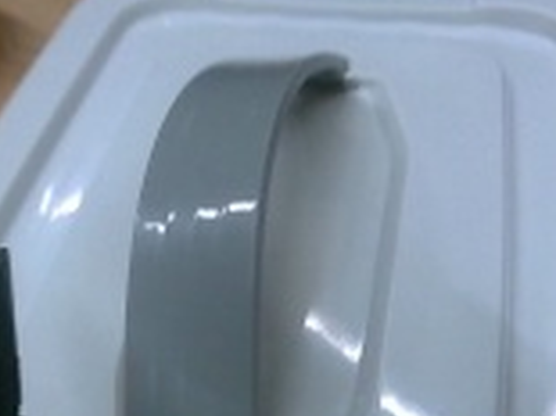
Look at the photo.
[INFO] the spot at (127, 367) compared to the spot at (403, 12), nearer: spot at (127, 367)
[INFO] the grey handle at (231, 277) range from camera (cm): 13.4
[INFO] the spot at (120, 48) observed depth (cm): 24.2
